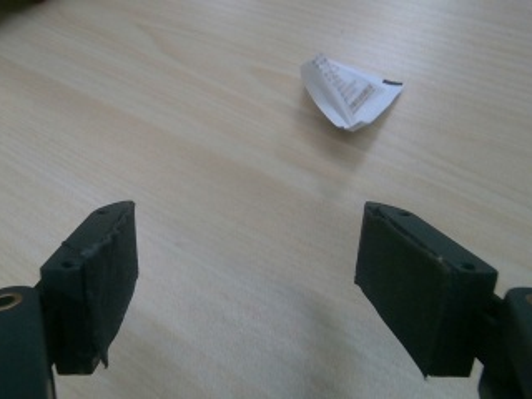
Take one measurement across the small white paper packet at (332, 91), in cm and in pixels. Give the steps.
Real size ~ 4.1 cm
Edges: (303, 81), (383, 110)
Apparent size = sqrt((383 - 303)**2 + (110 - 81)**2) = 85 px
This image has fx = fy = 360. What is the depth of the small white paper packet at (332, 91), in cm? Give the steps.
Distance = focal length * real size / apparent size = 360 * 4.1 / 85 = 17.4 cm
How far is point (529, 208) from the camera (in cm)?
14.7
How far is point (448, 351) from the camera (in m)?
0.07
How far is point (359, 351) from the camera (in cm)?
11.5
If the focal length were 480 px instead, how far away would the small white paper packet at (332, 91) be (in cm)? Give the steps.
Distance = focal length * real size / apparent size = 480 * 4.1 / 85 = 23.2 cm
